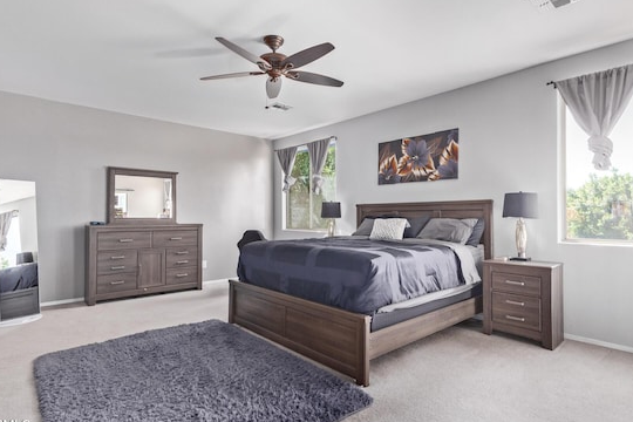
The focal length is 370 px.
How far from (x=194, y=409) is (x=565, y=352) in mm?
2986

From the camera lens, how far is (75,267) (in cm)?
518

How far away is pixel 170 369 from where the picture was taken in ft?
9.12

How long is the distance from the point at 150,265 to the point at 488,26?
505 cm

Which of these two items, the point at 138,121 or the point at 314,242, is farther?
the point at 138,121

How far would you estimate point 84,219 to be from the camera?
207 inches

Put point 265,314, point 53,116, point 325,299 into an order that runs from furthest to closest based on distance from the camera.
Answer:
point 53,116 → point 265,314 → point 325,299

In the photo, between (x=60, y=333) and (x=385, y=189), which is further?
(x=385, y=189)

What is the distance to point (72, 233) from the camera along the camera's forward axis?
16.9 feet

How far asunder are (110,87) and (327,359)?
393cm

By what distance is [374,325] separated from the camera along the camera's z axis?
8.73 ft

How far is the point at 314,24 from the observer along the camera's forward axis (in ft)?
9.43

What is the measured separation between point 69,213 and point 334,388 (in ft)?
14.9

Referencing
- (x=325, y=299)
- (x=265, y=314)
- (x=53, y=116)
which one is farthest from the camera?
(x=53, y=116)

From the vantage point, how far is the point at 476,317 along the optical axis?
4.10 m

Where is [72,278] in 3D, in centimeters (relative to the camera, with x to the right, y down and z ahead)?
(-332, 91, 515)

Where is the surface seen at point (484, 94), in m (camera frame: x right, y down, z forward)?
(1.93, -1.34, 4.19)

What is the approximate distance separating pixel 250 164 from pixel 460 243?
4379 millimetres

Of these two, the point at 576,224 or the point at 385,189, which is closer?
the point at 576,224

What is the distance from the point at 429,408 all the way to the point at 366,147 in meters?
4.05

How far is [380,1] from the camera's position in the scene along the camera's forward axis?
257cm

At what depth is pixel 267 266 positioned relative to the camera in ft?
11.5

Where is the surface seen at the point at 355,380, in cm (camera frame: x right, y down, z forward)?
(27, 115, 257)
